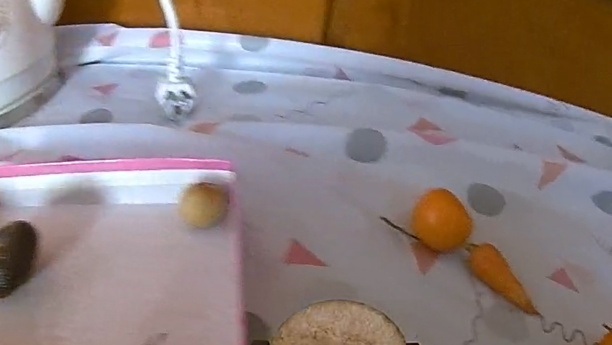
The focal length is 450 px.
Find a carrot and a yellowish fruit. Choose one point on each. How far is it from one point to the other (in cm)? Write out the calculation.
Carrot: at (491, 269), depth ≈ 26.0 cm
Yellowish fruit: at (205, 200), depth ≈ 23.8 cm
Difference across the image ≈ 17.1 cm
Depth difference = 26.0 - 23.8 = 2.2 cm
Straight-line distance = √(difference across the image² + depth difference²) = √(17.1² + 2.2²) = 17.2 cm
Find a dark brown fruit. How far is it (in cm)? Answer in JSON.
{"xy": [3, 258], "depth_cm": 17.7}
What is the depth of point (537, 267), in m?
0.28
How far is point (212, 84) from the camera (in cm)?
38.5
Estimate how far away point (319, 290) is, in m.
0.24
